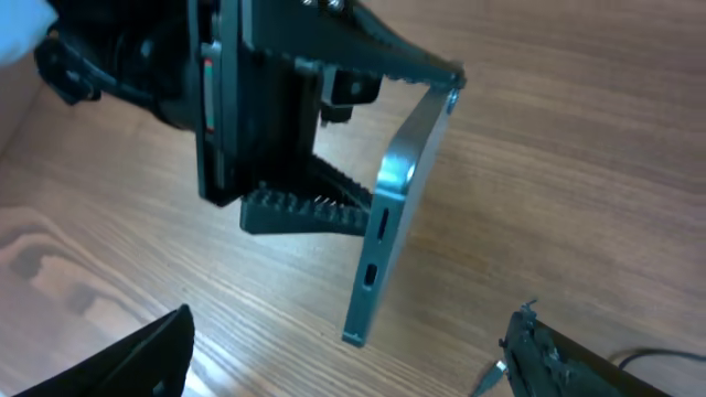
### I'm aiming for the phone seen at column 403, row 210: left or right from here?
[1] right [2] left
1

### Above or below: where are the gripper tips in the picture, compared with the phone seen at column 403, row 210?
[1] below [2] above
1

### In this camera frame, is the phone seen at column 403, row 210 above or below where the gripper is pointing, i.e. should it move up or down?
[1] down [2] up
2

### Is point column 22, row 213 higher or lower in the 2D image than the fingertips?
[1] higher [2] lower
1

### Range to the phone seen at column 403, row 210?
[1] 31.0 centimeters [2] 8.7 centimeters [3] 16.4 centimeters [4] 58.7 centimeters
2

